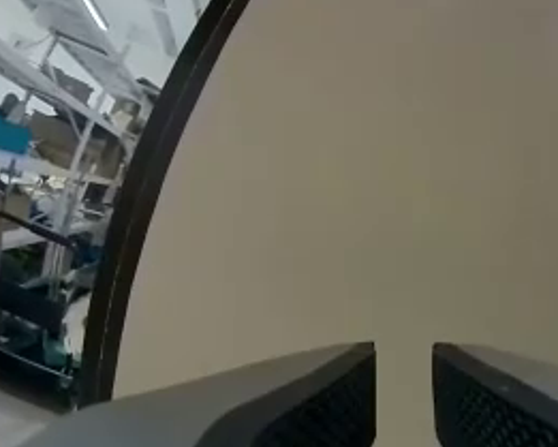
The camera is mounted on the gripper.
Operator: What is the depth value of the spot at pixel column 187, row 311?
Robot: approx. 29.4 cm
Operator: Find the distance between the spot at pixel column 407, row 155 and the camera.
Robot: approx. 28.9 cm
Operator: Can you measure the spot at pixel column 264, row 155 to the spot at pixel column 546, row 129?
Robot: approx. 33.3 cm
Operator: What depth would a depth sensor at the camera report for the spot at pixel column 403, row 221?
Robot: approx. 29.0 cm
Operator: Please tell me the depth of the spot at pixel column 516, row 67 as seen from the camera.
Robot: approx. 28.4 cm
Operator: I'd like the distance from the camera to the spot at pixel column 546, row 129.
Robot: approx. 28.6 cm
